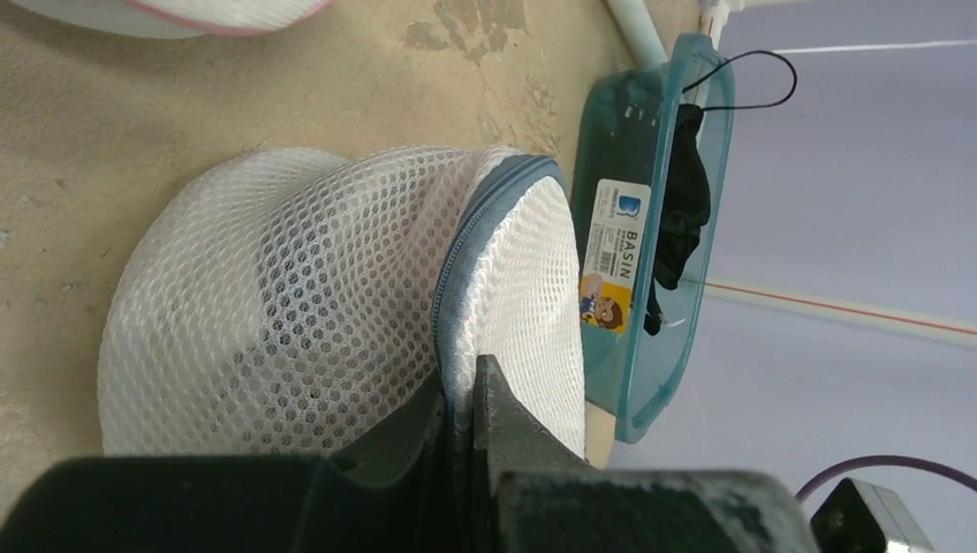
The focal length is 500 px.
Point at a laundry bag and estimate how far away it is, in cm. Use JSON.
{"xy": [331, 275], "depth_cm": 13.3}
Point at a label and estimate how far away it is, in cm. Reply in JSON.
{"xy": [622, 202], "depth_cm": 39.8}
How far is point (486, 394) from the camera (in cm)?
11.0
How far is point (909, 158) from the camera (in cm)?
63.5
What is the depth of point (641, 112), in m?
0.390
